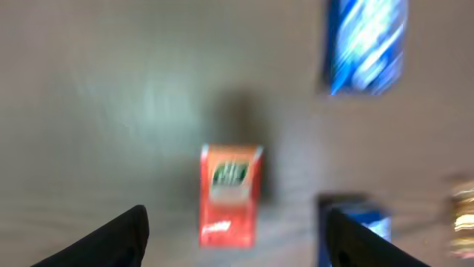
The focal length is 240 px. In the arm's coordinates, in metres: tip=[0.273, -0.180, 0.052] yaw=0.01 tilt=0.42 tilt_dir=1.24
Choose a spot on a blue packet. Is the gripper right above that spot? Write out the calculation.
Blue packet: pixel (367, 21)
Going straight down, the gripper lands at: (224, 182)
Gap right in the image ~ 0.076 m
Gap up in the image ~ 0.094 m
Image right, in the arm's axes = (cos(yaw), sin(yaw)) = (cos(0.01), sin(0.01)) = (1.000, 0.010)
Image up, in the arm's axes = (-sin(yaw), cos(yaw)) = (-0.010, 1.000)
Move = gap right * image right + gap up * image up = 0.076 * (1.000, 0.010) + 0.094 * (-0.010, 1.000) = (0.075, 0.095) m
Target = tip + move = (0.273, -0.180) + (0.075, 0.095) = (0.348, -0.085) m
Length of the move = sqrt(0.075**2 + 0.095**2) = 0.121 m
Lined up (within 0.02 m)? 0.121 >= 0.02, so no
